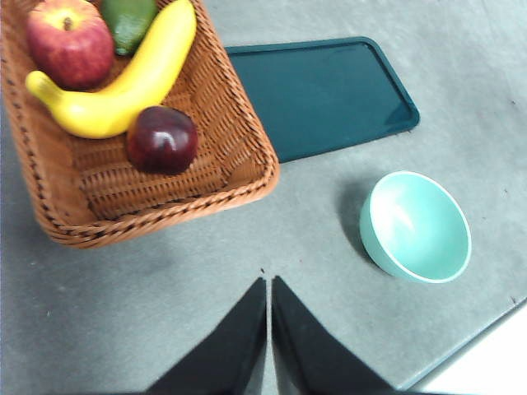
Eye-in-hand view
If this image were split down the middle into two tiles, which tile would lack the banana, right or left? Right
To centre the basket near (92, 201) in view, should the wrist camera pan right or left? Left
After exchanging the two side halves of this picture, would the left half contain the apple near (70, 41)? No
